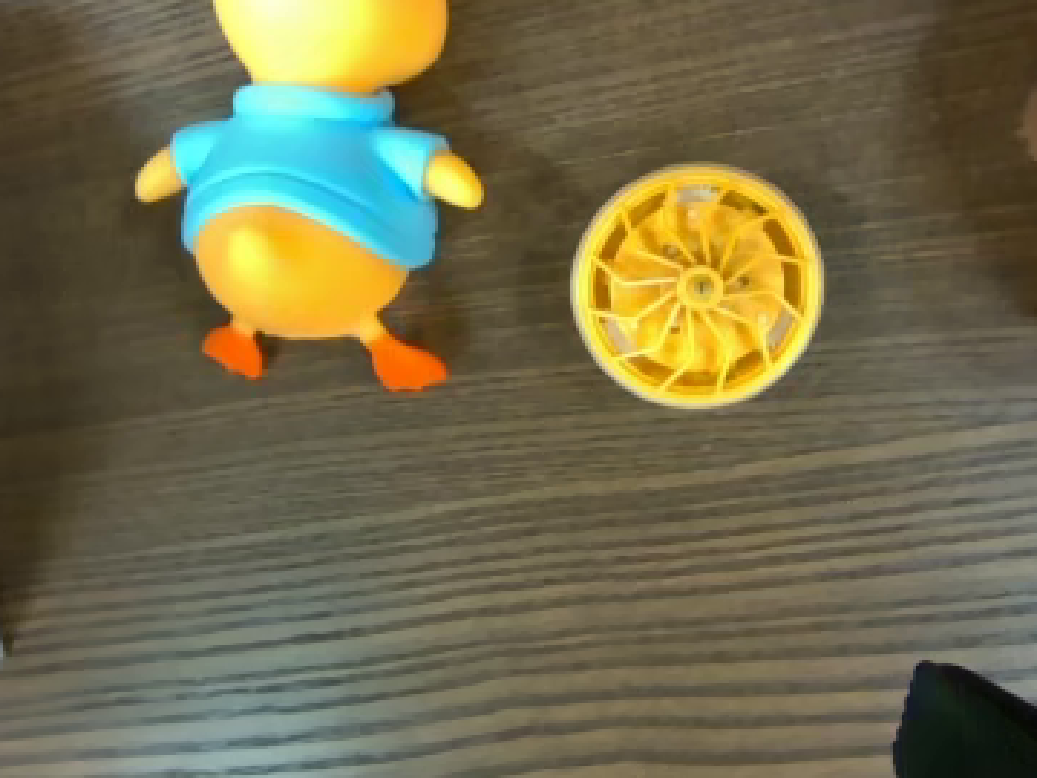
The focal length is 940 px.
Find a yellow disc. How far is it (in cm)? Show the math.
Location: (698, 263)
Endpoints: (571, 286), (822, 286)
Size in the image = 822 − 571 = 251 px
Real size ≈ 5.2 cm
Depth = focal length × real size ÷ size in the image = 940 × 5.2 ÷ 251 = 19.5 cm
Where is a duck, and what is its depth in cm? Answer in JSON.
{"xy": [309, 180], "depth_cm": 19.0}
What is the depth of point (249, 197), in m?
0.189
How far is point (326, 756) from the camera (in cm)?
25.0
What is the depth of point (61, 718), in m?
0.266
